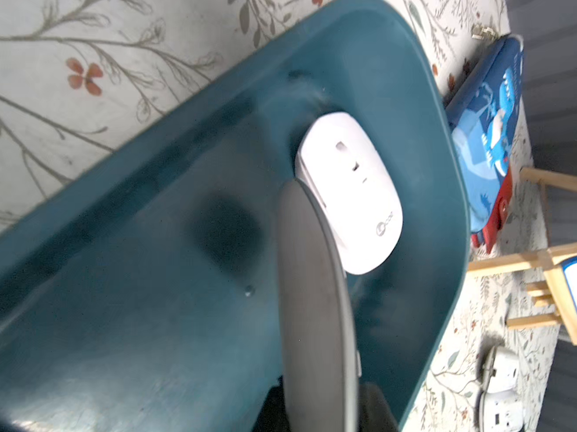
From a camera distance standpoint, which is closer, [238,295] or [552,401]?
[238,295]

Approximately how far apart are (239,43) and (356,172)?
87 mm

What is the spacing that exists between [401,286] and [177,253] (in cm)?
14.3

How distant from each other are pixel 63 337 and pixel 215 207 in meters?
0.073

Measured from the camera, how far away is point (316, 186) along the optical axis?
0.160 metres

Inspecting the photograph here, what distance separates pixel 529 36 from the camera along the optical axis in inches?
15.56

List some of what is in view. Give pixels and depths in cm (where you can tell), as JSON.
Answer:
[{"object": "mouse", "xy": [316, 313]}, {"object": "dark teal storage box", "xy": [126, 313], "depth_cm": 12.8}, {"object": "blue dinosaur pencil case", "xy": [486, 121], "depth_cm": 25.8}]

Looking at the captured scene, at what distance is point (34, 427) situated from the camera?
0.112 metres

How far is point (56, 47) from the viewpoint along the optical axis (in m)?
0.118

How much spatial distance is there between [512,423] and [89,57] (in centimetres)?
55.4

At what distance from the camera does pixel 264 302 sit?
16.4 centimetres

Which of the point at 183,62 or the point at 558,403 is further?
the point at 558,403

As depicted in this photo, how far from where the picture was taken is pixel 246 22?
0.525ft

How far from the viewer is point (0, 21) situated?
4.34 inches

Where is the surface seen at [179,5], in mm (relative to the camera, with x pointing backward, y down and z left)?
(-141, -87, 47)

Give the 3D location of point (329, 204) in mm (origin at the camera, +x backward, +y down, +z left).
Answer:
(-160, -5, -23)

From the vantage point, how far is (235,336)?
0.154 m

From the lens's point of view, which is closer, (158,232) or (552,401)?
(158,232)
